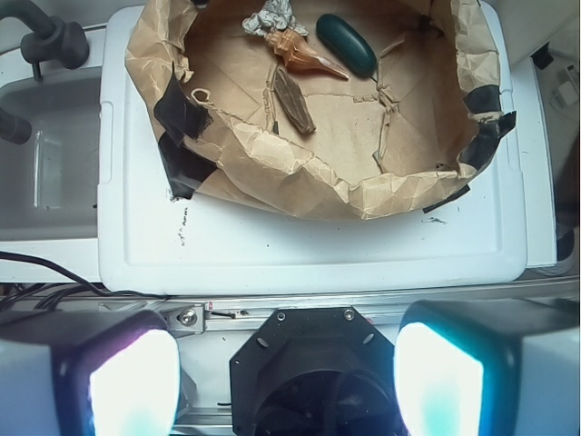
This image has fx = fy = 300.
What's the depth of the spot at <356, 19> in this frame?
(a) 125 millimetres (b) 189 millimetres (c) 288 millimetres (d) 82 millimetres
Answer: c
Say how far the spot at <137, 105> is from the spot at <330, 282>.
(a) 541 millimetres (b) 121 millimetres (c) 255 millimetres (d) 1144 millimetres
Answer: c
How far into the scene is the spot at <137, 105>, counting from the camera?
(a) 623 millimetres (b) 291 millimetres
Answer: b
